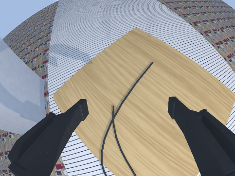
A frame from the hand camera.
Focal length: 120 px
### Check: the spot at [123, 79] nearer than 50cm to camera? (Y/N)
Y

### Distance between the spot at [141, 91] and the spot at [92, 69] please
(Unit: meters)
0.15

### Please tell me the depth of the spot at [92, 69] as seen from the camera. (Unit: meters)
0.33

